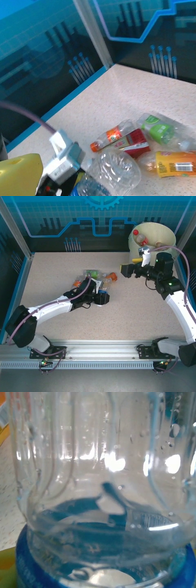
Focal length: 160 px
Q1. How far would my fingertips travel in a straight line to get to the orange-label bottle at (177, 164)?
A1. ~12.5 inches.

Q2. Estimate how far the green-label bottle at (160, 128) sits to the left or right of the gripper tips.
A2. 4.3 inches right.

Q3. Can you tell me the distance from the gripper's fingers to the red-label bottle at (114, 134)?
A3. ~15.7 inches.

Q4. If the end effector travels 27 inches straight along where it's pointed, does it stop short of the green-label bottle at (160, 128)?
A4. Nope.

